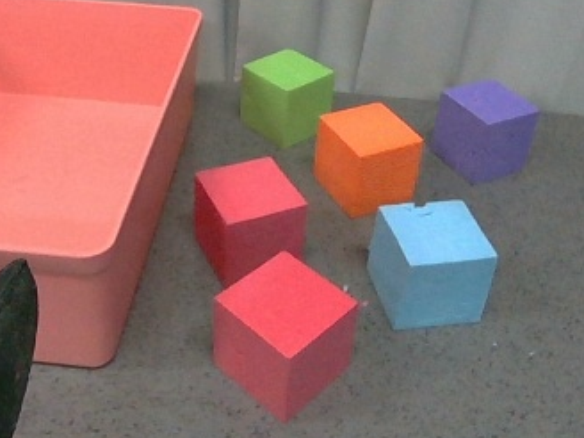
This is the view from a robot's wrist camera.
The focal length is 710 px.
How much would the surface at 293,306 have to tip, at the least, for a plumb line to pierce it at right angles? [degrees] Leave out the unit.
1
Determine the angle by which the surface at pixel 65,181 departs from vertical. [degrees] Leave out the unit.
89
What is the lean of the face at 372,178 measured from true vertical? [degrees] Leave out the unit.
2
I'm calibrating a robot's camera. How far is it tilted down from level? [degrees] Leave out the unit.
38
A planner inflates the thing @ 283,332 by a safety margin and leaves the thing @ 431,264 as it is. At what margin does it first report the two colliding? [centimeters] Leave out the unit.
4.8
